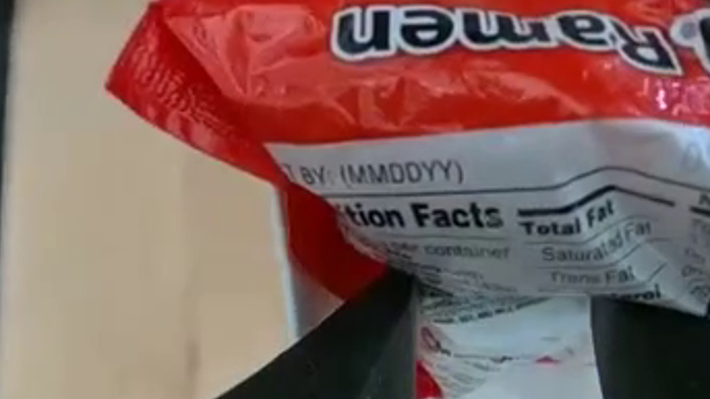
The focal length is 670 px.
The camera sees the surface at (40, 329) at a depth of 0.191 m.
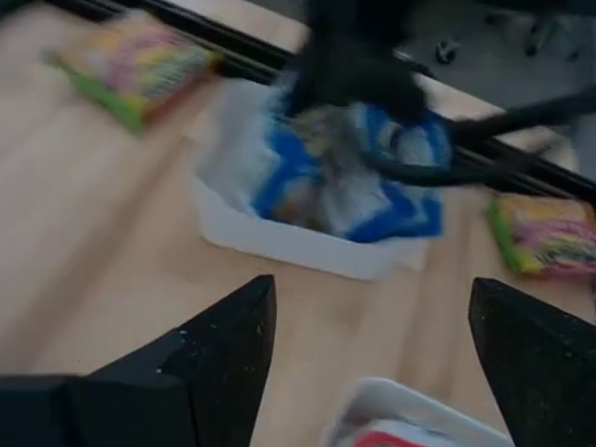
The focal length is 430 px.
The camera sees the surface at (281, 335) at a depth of 0.352 m.
